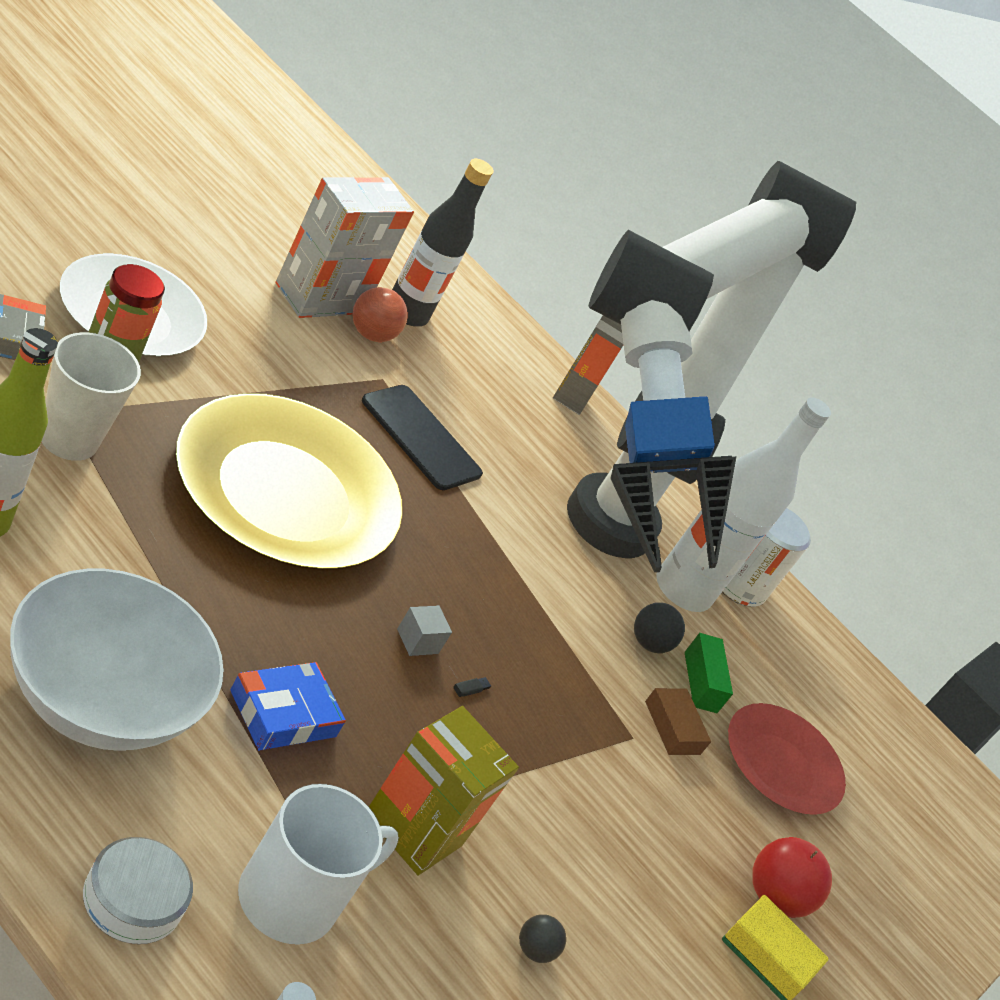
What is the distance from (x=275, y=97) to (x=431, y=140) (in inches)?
70.45

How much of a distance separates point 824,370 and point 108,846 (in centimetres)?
306.5

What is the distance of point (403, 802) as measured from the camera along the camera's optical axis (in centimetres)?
156.1

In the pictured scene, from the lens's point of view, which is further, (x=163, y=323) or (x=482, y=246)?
(x=482, y=246)

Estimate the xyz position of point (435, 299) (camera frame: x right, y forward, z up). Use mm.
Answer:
(-81, 2157, 250)

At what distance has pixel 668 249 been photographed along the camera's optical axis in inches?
67.21

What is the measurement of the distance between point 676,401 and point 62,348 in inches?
24.02

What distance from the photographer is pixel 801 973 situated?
1650mm

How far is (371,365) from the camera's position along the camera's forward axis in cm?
208.4

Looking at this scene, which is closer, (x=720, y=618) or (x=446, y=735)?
(x=446, y=735)

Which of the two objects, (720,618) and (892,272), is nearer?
(720,618)

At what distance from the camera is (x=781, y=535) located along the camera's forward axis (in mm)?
2006

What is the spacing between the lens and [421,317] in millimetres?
2171

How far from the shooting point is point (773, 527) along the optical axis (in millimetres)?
2011

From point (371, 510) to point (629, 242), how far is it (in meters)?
0.430

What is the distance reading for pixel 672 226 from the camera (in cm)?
439.4

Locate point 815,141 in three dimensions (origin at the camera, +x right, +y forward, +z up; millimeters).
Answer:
(939, 5144, 1067)
